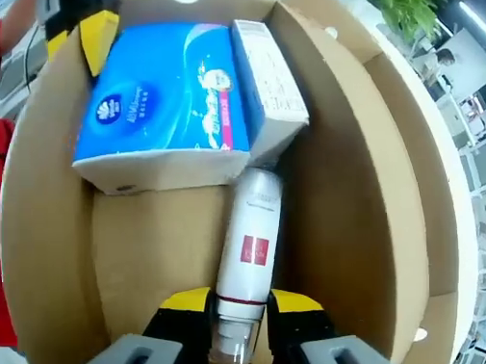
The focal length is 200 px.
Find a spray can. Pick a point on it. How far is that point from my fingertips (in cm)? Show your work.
Where the fingertips would meet: pixel (250, 283), depth: about 12.8 cm
Spray can: pixel (248, 254), depth: about 10.9 cm
Forward = object depth - fingertip depth = 10.9 - 12.8 = -1.9 cm
Right of the fingertips: about -0.3 cm
Down from the fingertips: about -2.6 cm
Distance = sqrt(forward^2 + right^2 + down^2) = sqrt((-1.9)^2 + (-0.3)^2 + (-2.6)^2) = 3.2 cm
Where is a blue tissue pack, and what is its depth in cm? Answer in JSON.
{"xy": [163, 127], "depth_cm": 8.9}
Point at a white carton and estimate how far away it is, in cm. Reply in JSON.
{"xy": [276, 111], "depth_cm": 9.9}
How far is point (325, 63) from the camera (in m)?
0.087
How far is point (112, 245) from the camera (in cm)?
12.2
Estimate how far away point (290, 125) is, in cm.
10.6
